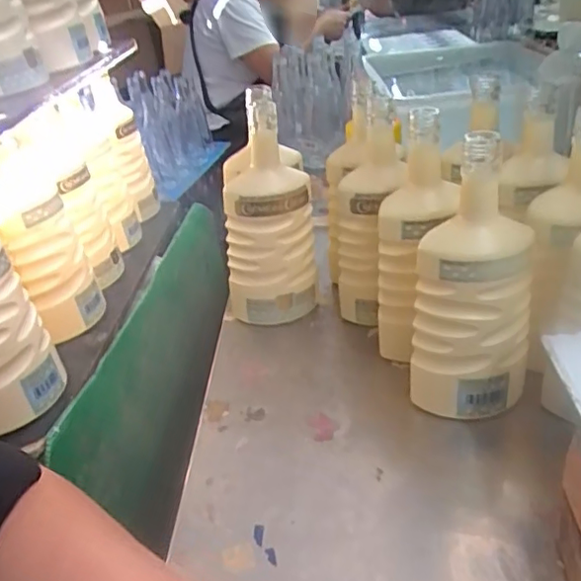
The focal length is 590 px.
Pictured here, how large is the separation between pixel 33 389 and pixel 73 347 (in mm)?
121

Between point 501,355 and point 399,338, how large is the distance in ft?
0.404

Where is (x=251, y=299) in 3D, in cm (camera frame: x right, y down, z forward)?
(-4.6, 1.1, 69.2)

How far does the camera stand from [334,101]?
3.658 feet

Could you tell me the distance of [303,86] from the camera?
108.3 centimetres

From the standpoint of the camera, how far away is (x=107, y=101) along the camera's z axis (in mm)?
851

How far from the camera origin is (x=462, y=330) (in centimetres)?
50.5

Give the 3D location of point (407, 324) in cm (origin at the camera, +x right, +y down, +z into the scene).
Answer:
(12.0, 3.5, 60.5)

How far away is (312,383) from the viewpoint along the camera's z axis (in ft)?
2.016

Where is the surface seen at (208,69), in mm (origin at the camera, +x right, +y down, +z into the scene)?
(-210, -569, 1521)

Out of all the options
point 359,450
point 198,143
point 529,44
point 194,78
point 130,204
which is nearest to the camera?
point 359,450

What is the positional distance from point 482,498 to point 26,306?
447mm

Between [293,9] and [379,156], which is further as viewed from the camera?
[293,9]

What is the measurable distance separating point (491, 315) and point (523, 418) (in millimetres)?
123

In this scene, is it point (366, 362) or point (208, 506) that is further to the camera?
point (366, 362)

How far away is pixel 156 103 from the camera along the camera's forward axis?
1265mm

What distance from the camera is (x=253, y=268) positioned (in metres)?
0.665

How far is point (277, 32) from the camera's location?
1.540 metres

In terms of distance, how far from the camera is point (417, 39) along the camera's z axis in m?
1.318

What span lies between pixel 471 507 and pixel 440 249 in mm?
209

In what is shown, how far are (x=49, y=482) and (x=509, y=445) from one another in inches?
15.21

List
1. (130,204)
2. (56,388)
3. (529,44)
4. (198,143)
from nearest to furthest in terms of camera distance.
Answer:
(56,388)
(130,204)
(529,44)
(198,143)

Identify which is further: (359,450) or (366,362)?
(366,362)
